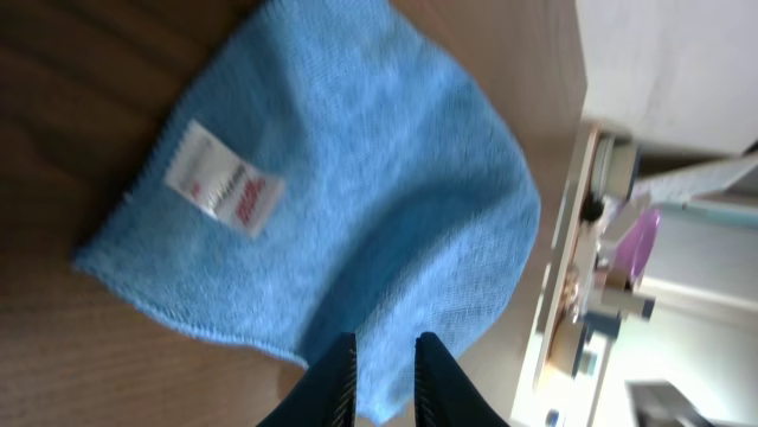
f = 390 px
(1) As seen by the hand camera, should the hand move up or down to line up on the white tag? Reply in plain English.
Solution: In the wrist camera frame, the gripper points at the white tag by going up.
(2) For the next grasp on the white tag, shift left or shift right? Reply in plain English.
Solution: In this image, the white tag sits on the gripper's left.
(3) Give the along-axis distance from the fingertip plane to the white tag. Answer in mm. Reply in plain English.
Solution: Only counting the approach direction, the white tag is forward of the fingertip plane by 49mm.
